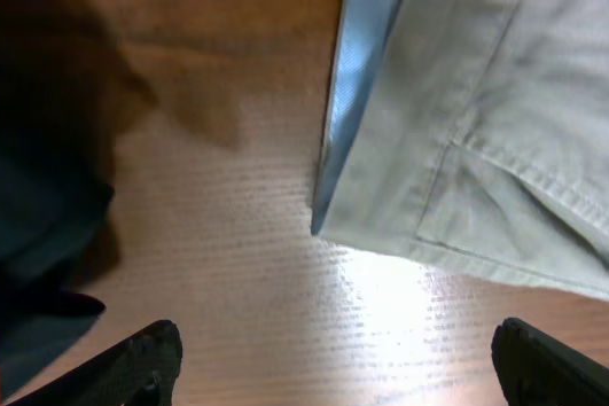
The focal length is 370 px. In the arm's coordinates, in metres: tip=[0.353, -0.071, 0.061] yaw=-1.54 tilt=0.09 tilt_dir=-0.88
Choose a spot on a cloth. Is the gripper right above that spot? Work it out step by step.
Cloth: at (523, 172)
Where the gripper would land: (325, 220)
Gap right in the image ≈ 0.084 m
Gap up in the image ≈ 0.020 m
Image right, in the arm's axes = (cos(yaw), sin(yaw)) = (cos(-1.54), sin(-1.54)) = (0.031, -1.000)
Image up, in the arm's axes = (-sin(yaw), cos(yaw)) = (1.000, 0.031)
Move = gap right · image right + gap up · image up = 0.084 · (0.031, -1.000) + 0.020 · (1.000, 0.031) = (0.023, -0.083) m
Target = tip + move = (0.353, -0.071) + (0.023, -0.083) = (0.376, -0.154) m
Length of the move = √(0.023² + (-0.083)²) = 0.086 m
Lined up (within 0.02 m)? 0.086 ≥ 0.02, so no
